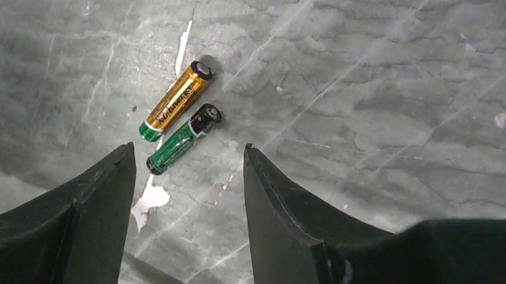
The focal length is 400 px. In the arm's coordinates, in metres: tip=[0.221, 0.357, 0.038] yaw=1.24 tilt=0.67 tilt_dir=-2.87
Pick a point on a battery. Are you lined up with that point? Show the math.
Battery: pixel (207, 116)
Going straight down, the gripper lands at: (209, 134)
Gap right in the picture ≈ -0.001 m
Gap up in the picture ≈ 0.008 m
Picture right, in the arm's axes = (cos(yaw), sin(yaw)) = (cos(1.24), sin(1.24)) = (0.325, 0.946)
Picture up, in the arm's axes = (-sin(yaw), cos(yaw)) = (-0.946, 0.325)
Move = gap right × picture right + gap up × picture up = -0.001 × (0.325, 0.946) + 0.008 × (-0.946, 0.325) = (-0.008, 0.002) m
New position = tip + move = (0.221, 0.357) + (-0.008, 0.002) = (0.213, 0.359) m
Distance to move = √((-0.008)² + 0.002²) = 0.008 m
Lined up (within 0.02 m)? 0.008 < 0.02, so yes
